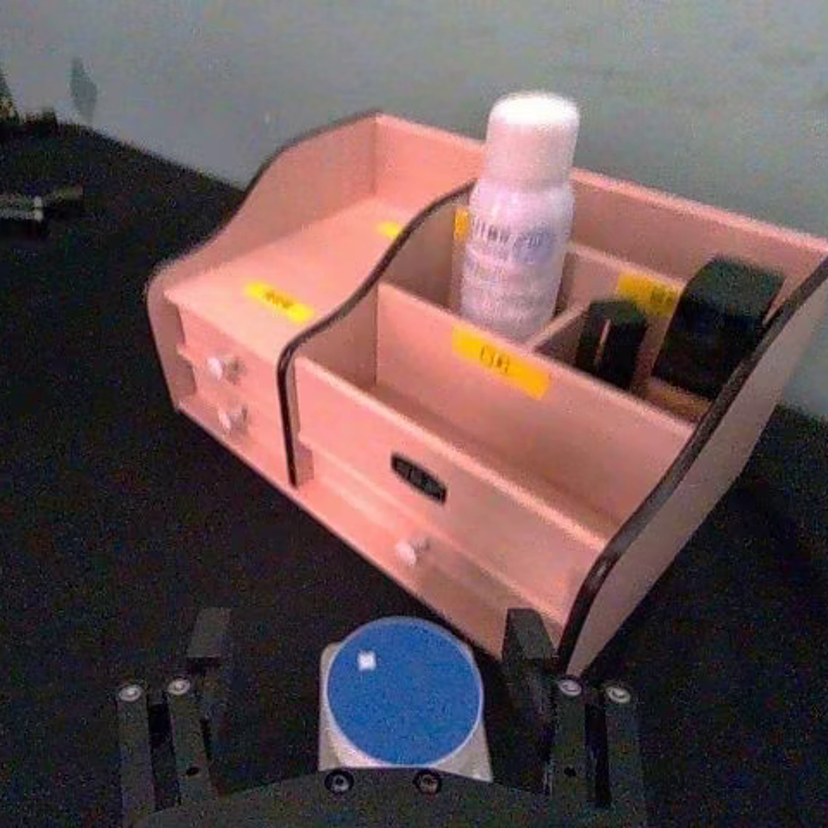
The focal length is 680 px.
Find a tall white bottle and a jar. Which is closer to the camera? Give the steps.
Tall white bottle: at (518, 216), depth ~ 27.5 cm
Jar: at (404, 694), depth ~ 22.6 cm
Compare the depths: 22.6 < 27.5
Answer: jar
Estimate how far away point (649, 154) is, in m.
0.407
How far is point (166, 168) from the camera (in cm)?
74.2
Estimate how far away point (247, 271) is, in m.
0.393
